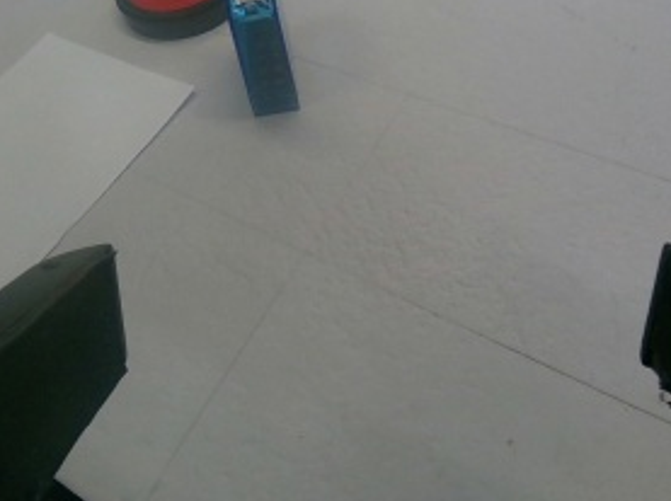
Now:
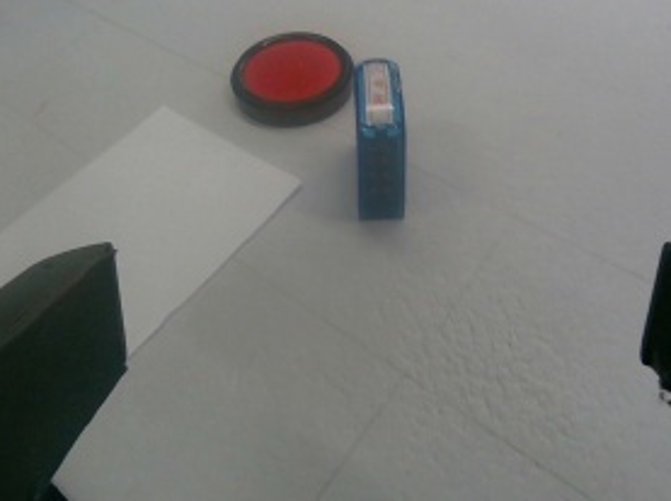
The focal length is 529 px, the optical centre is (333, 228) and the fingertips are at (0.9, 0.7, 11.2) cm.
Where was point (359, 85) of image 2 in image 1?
out of view
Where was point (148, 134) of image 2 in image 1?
[35, 62]
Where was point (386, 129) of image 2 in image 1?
[256, 8]
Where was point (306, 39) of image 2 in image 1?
out of view
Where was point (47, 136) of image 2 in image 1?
out of view
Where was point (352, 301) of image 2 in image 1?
[251, 192]
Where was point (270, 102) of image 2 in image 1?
[156, 14]
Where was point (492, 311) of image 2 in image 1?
[389, 183]
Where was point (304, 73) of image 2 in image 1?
out of view
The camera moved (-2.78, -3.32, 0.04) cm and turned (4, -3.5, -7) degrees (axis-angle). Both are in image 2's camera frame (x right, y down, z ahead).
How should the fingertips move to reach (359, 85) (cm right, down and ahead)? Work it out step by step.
In image 1: out of view, so can't triangulate
Depth ≈ 21.8 cm
Right of the camera = (x − centre x) × depth ÷ focal length = (359 − 333) × 21.8 ÷ 529 = 1.1 cm
Down from the camera = (y − centre y) × depth ÷ focal length = (85 − 228) × 21.8 ÷ 529 = -5.9 cm
Offset = (right, down, depth) − fingertips = (1.1, -5.9, 21.8) − (0.9, 0.7, 11.2) = (0.2, -6.6, 10.6) cm
Is that point where the fingertips would close? no
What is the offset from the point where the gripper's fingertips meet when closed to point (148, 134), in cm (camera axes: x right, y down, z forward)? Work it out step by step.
In image 1: (35, 62)
Lens distortion: small
Without the rotation = (35, 62) rotated by (-4, 3.5, 7) degrees = (101, 75)
Shift in y = 75 − 134 = -59 px
Pixels from centre = 75 − 228 = -153 px
Depth = (focal length × move down − pixels from centre × move ahead) ÷ shift = (529 × (-3.32) − (-153) × 0.04) ÷ (-59) = (-1756.28 − (-6.12)) ÷ (-59) = -1750.16 ÷ (-59) = 29.7 cm
Right of the camera = (x − centre x) × depth ÷ focal length = (148 − 333) × 29.7 ÷ 529 = -10.4 cm
Down from the camera = (y − centre y) × depth ÷ focal length = (134 − 228) × 29.7 ÷ 529 = -5.3 cm
Offset = (right, down, depth) − fingertips = (-10.4, -5.3, 29.7) − (0.9, 0.7, 11.2) = (-11.3, -6.0, 18.5) cm
Is that point where the fingertips would close? no
